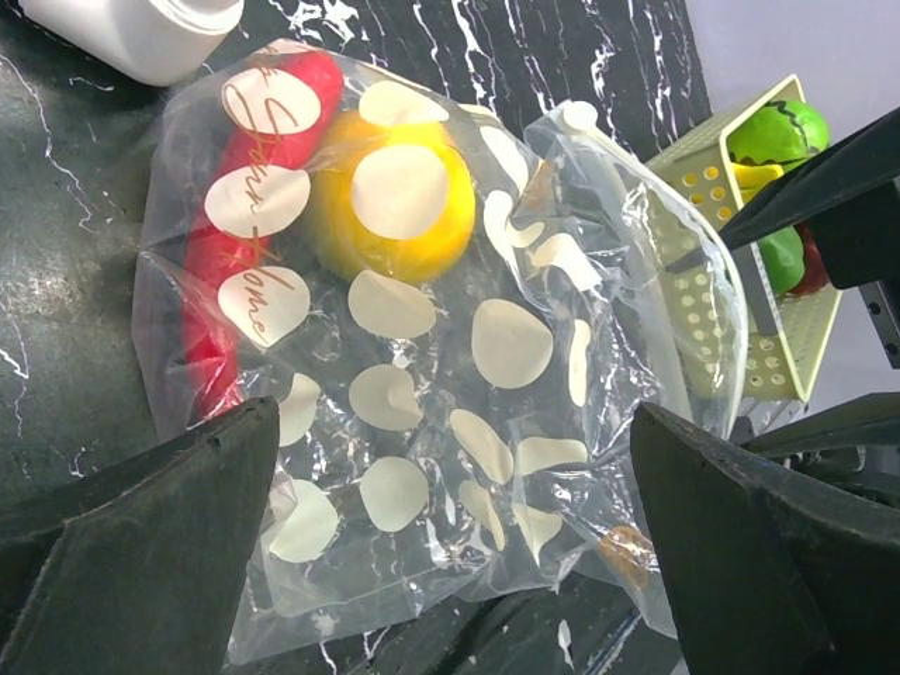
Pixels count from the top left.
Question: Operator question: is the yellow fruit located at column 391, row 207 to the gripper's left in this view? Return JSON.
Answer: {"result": true}

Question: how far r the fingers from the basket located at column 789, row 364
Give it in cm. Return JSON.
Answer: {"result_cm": 36.7}

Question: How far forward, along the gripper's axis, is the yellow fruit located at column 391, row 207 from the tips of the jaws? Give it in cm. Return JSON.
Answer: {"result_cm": 6.3}

